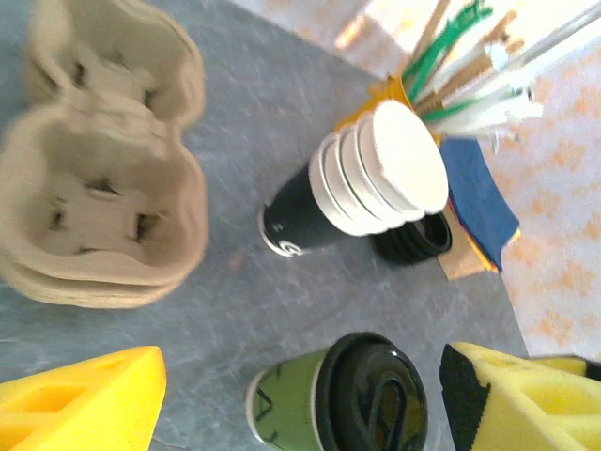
is the spot at pixel (399, 167) behind the spot at pixel (410, 285) depth-wise
Write 1 for yes and 0 for no. Answer: 0
is the spot at pixel (117, 142) behind the spot at pixel (260, 216) depth-wise
Write 1 for yes and 0 for no. Answer: 0
is the spot at pixel (198, 364) behind the spot at pixel (294, 124) depth-wise
Write 1 for yes and 0 for no. Answer: 0
